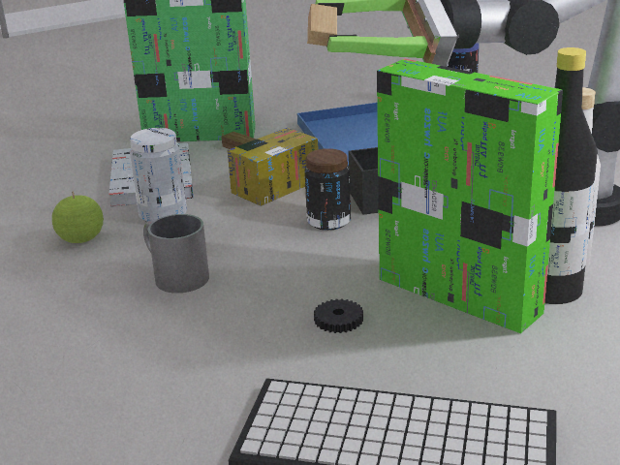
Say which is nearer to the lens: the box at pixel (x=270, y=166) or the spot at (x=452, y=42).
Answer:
The spot at (x=452, y=42).
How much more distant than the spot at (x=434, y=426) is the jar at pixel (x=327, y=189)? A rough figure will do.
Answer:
0.4 m.
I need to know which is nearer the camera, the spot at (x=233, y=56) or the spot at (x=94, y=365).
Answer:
The spot at (x=94, y=365).
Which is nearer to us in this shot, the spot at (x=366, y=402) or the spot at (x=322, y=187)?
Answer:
The spot at (x=366, y=402).
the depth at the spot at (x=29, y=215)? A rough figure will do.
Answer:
1.4 m.
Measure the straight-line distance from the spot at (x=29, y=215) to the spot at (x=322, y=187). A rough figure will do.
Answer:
0.5 m.
